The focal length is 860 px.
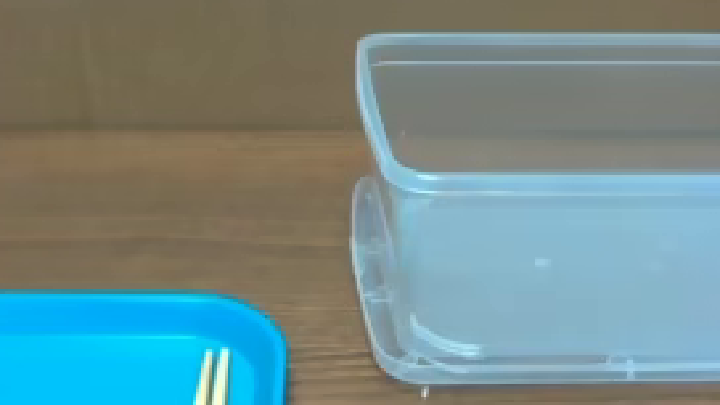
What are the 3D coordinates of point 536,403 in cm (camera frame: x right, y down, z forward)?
(7.7, 8.8, 38.5)

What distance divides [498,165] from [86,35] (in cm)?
30.3

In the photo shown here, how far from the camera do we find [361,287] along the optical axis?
0.45 m

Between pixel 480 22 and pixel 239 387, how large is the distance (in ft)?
1.11

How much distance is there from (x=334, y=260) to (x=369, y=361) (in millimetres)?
90

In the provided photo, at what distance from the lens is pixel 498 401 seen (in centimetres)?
38.6

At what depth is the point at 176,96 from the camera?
2.045ft

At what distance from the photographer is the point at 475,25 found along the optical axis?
1.999 feet

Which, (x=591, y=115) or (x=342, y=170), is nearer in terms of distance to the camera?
(x=591, y=115)

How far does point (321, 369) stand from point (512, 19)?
31.8 cm

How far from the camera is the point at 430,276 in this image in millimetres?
374

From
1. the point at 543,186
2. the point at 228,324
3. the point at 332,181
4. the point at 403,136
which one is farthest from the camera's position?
the point at 332,181

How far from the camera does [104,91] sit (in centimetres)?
61.8

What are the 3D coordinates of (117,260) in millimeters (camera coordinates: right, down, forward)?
(-135, 32, 476)

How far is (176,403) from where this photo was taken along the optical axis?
1.217 ft

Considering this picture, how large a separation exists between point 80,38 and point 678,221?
1.391 ft

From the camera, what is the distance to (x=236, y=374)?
0.39 metres

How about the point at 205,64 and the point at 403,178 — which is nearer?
the point at 403,178

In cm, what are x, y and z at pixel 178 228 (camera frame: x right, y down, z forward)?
(-10.8, 1.5, 50.8)

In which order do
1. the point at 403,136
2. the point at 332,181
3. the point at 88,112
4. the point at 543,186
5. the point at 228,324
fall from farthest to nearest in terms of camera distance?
the point at 88,112
the point at 332,181
the point at 403,136
the point at 228,324
the point at 543,186

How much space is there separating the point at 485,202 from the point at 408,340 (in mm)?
86

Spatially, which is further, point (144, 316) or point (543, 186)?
point (144, 316)

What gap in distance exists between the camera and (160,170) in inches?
22.67
